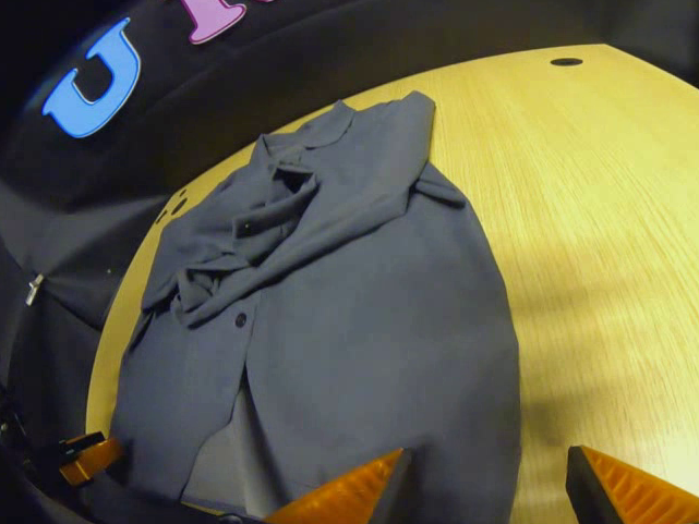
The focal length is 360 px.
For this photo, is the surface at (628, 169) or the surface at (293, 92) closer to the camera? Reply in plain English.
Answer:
The surface at (628, 169) is closest.
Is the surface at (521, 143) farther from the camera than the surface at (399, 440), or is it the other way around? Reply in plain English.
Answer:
The surface at (521, 143) is farther.
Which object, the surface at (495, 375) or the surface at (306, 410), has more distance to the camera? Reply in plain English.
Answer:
The surface at (306, 410) is further away.
